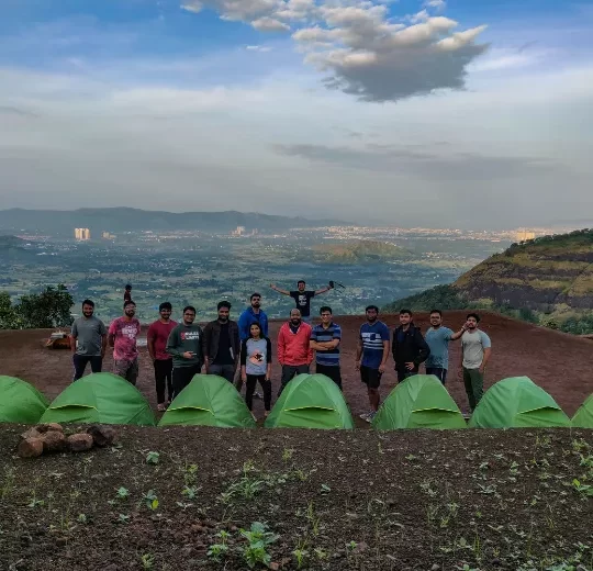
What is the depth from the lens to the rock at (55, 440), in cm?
571.9
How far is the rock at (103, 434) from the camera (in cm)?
591.8
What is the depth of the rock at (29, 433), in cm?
589.5
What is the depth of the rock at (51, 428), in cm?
607.4
